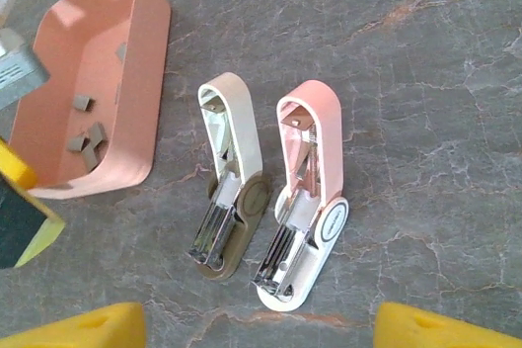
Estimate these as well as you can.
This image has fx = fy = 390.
1. Question for the scene: gripper goes 0.04m ahead in its facing direction — is the stapler @ column 312, row 208 still beyond it? Write 1 for yes and 0 for no.
1
2. How far left or right should I steer the arm to line up with the stapler @ column 312, row 208 in m?
0.025m right
